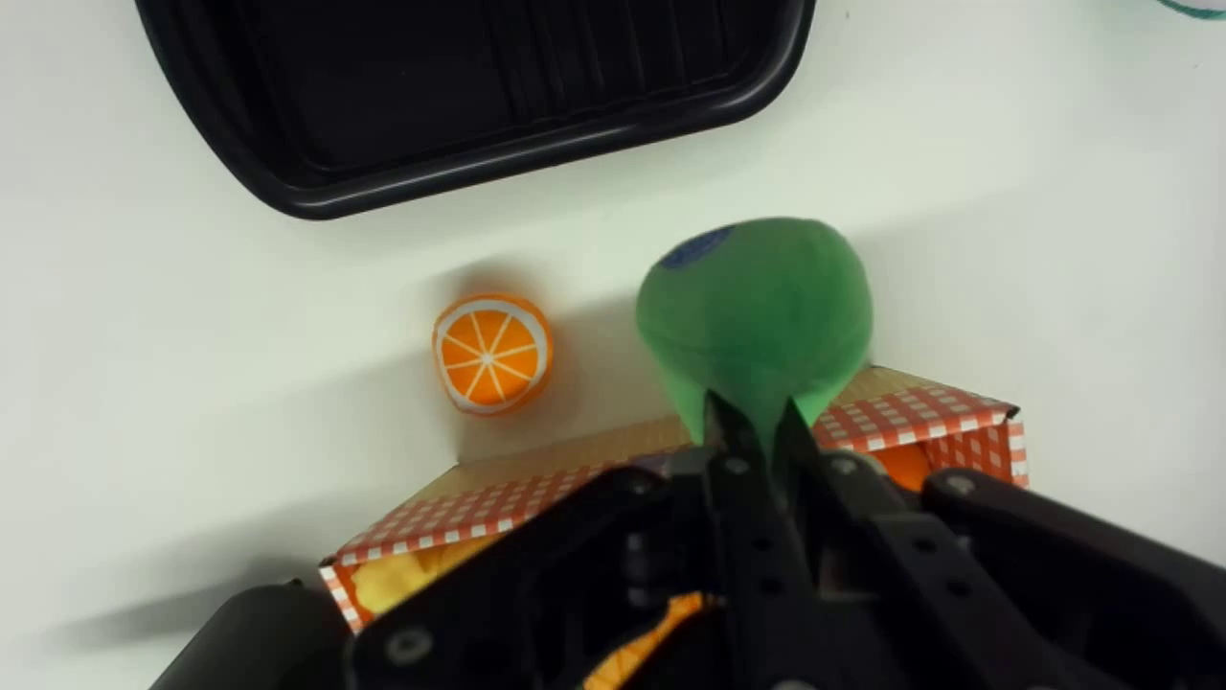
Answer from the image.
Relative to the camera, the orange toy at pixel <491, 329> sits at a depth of 30 cm.
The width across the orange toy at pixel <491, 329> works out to 5 cm.
